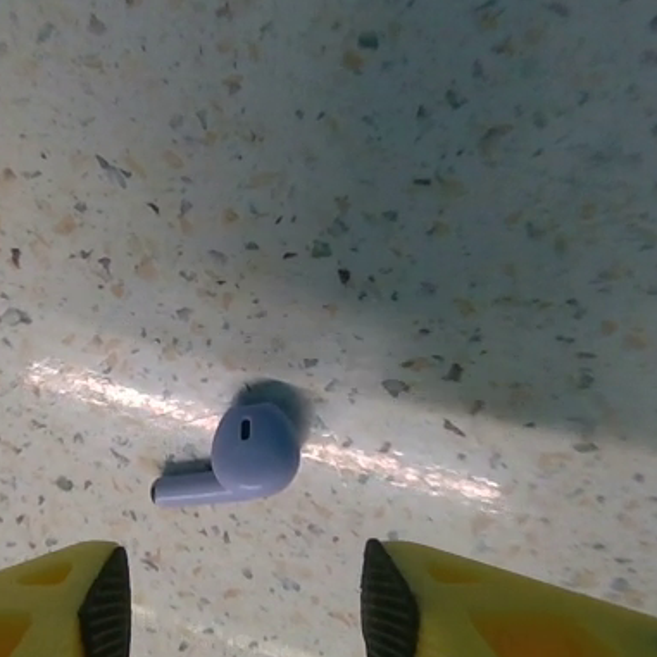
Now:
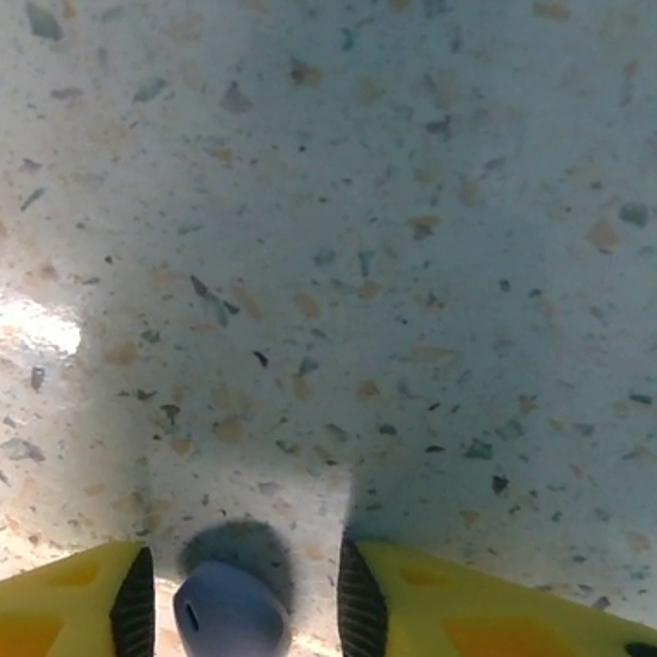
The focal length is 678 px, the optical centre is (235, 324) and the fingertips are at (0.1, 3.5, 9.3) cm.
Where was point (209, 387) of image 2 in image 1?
[125, 238]
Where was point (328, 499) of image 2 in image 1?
[226, 314]
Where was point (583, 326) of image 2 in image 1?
[362, 132]
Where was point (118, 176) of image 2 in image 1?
[37, 95]
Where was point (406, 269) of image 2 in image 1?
[230, 118]
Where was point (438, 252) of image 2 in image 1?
[248, 100]
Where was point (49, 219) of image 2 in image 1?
[2, 136]
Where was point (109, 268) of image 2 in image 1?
[45, 162]
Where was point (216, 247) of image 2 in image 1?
[106, 130]
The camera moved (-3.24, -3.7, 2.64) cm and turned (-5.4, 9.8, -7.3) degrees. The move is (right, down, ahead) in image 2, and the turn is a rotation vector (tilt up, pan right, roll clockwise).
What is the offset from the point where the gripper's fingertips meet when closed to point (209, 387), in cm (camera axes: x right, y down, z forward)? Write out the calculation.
Match in image 1: (125, 238)
Lens distortion: small
With the camera's turn undone = (125, 238) rotated by (5.4, -9.8, 7.3) degrees = (15, 145)
Parallax in y = 145 - 387 = -242 px
Pixels from centre = 145 - 324 = -179 px
Depth = (focal length * move down - pixels from centre * move ahead) / parallax = (678 * (-3.7) - (-179) * 2.64) / (-242) = (-2508.6 - (-472.56)) / (-242) = -2036.04 / (-242) = 8.4 cm
Right of the camera = (x - centre x) * depth / focal length = (209 - 235) * 8.4 / 678 = -0.3 cm
Down from the camera = (y - centre y) * depth / focal length = (387 - 324) * 8.4 / 678 = 0.8 cm
From the fingertips = (right, down, depth) - fingertips = (-0.3, 0.8, 8.4) - (0.1, 3.5, 9.3) = (-0.4, -2.7, -0.9) cm
Is that point where the fingertips would close? no
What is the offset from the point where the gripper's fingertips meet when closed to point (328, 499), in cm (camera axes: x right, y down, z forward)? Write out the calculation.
Match in image 1: (226, 314)
Lens distortion: small
With the camera's turn undone = (226, 314) rotated by (5.4, -9.8, 7.3) degrees = (114, 241)
Parallax in y = 241 - 499 = -258 px
Pixels from centre = 241 - 324 = -83 px
Depth = (focal length * move down - pixels from centre * move ahead) / parallax = (678 * (-3.7) - (-83) * 2.64) / (-258) = (-2508.6 - (-219.12)) / (-258) = -2289.48 / (-258) = 8.9 cm
Right of the camera = (x - centre x) * depth / focal length = (328 - 235) * 8.9 / 678 = 1.2 cm
Down from the camera = (y - centre y) * depth / focal length = (499 - 324) * 8.9 / 678 = 2.3 cm
From the fingertips = (right, down, depth) - fingertips = (1.2, 2.3, 8.9) - (0.1, 3.5, 9.3) = (1.1, -1.2, -0.4) cm
Is that point where the fingertips would close? maybe
